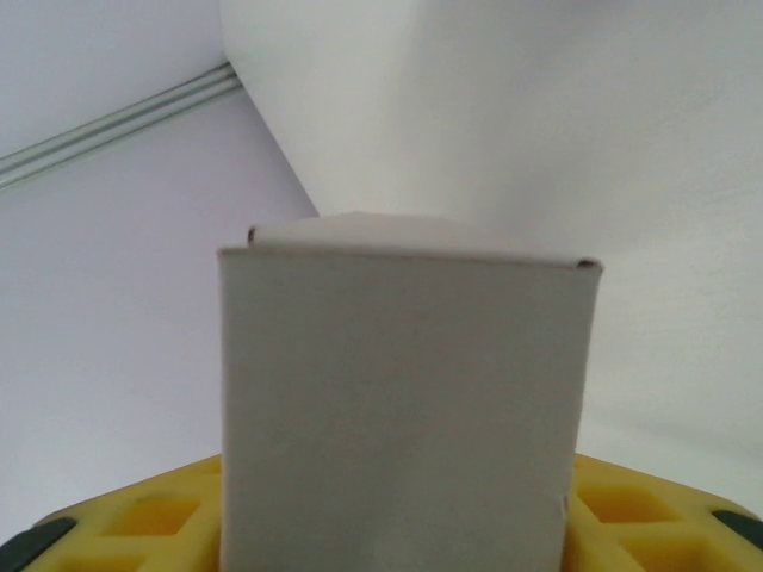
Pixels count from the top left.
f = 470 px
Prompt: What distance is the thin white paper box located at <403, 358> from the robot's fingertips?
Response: 0.046 m.

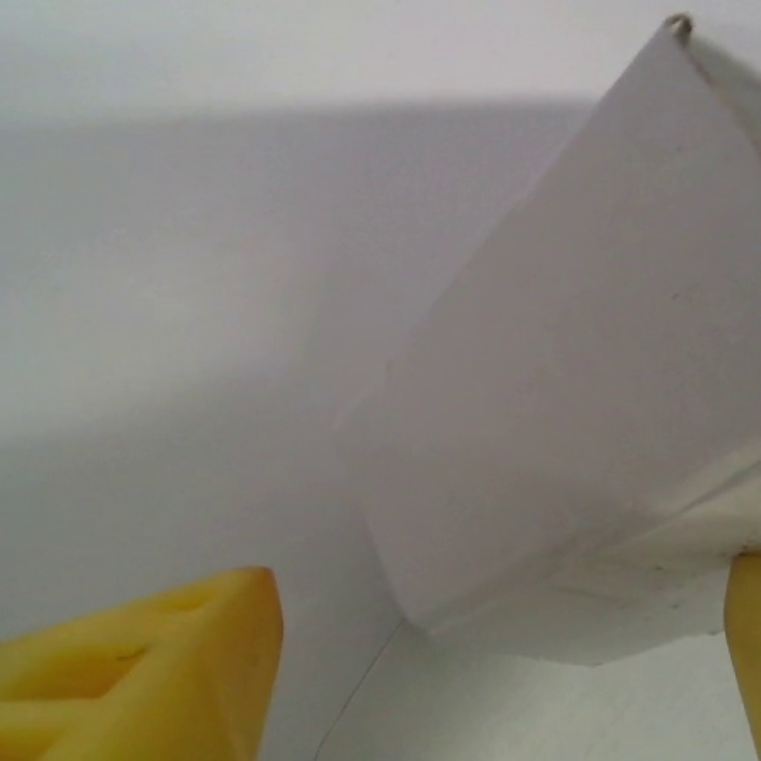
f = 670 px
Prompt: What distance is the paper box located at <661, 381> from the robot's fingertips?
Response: 0.039 m.

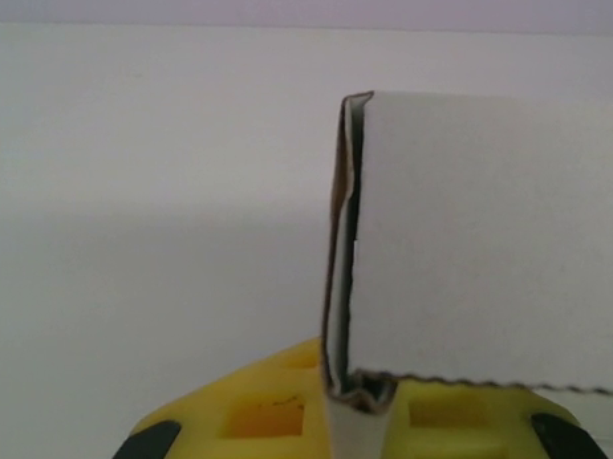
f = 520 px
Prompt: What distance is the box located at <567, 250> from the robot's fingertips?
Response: 0.050 m.

